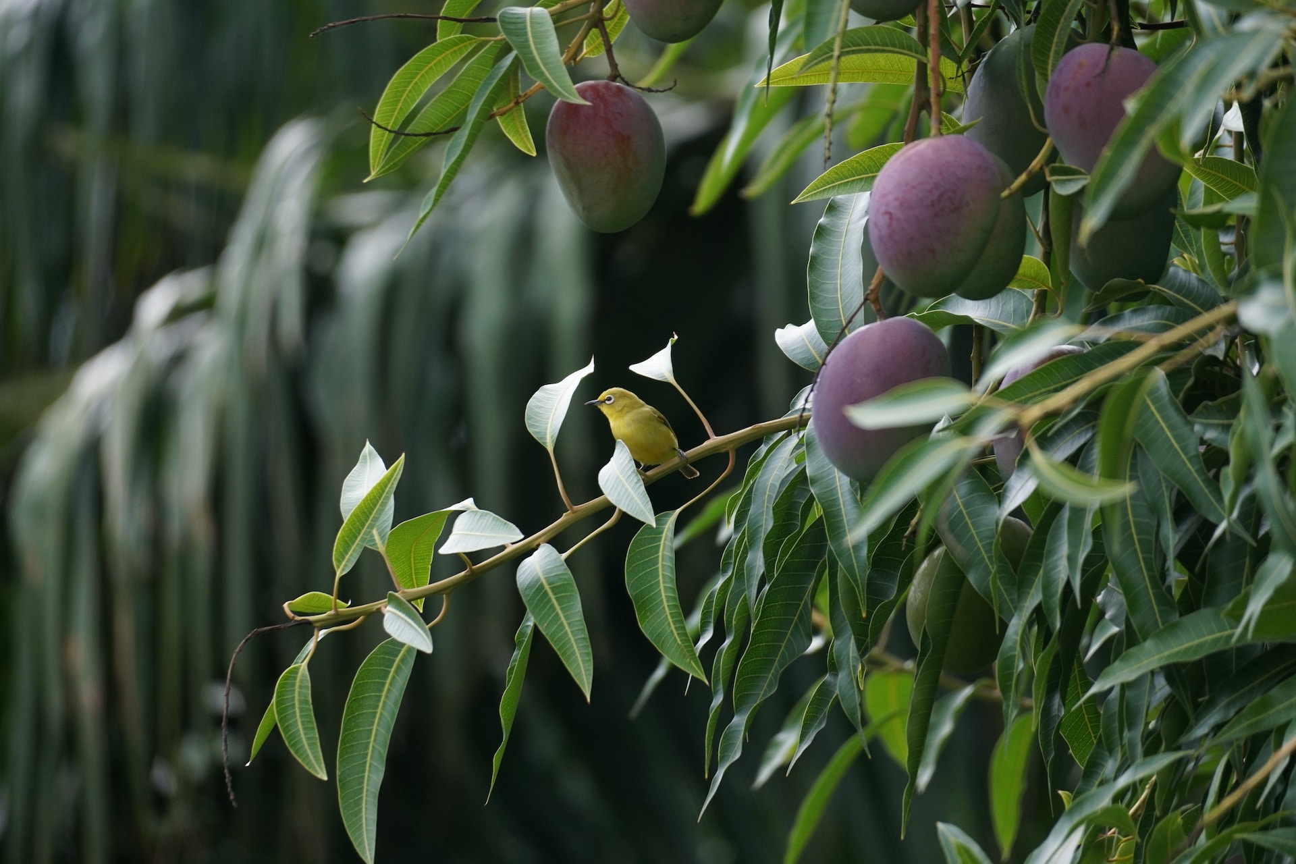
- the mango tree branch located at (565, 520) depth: 1.3m
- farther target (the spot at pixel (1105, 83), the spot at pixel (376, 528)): the spot at pixel (376, 528)
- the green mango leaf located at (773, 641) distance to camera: 1.3m
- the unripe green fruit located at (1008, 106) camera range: 1.2m
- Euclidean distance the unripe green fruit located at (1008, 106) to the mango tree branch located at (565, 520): 0.4m
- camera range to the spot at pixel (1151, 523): 1.1m
